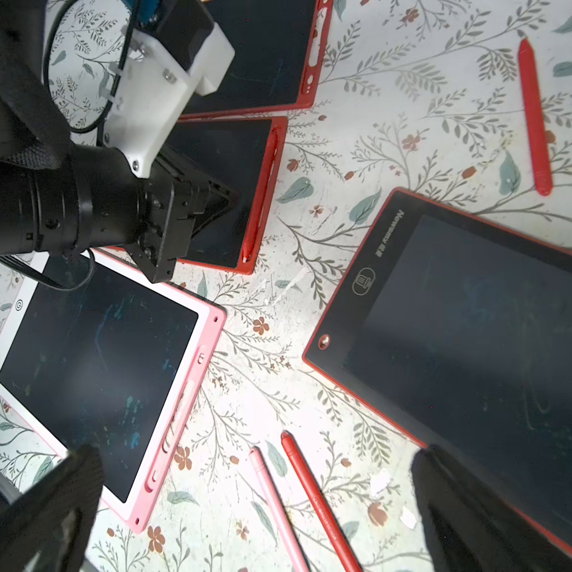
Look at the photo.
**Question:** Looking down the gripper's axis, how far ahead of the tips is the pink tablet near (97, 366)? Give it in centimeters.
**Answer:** 18.6 cm

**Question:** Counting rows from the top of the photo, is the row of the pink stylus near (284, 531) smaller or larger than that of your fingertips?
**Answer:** larger

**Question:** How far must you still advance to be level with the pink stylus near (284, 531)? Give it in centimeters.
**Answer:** 6.5 cm

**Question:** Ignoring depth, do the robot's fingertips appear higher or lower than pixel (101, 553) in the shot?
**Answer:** higher

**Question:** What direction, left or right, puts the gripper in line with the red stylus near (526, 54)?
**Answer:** right

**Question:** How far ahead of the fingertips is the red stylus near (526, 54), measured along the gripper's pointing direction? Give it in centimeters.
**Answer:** 21.5 cm

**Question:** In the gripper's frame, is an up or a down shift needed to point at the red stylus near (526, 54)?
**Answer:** up

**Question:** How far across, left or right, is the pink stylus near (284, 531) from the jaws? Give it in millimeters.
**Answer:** right 14 mm

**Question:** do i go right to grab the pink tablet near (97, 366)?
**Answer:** no

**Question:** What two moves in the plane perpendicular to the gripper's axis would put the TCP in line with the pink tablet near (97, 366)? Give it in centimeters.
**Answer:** left 16.6 cm; down 12.6 cm

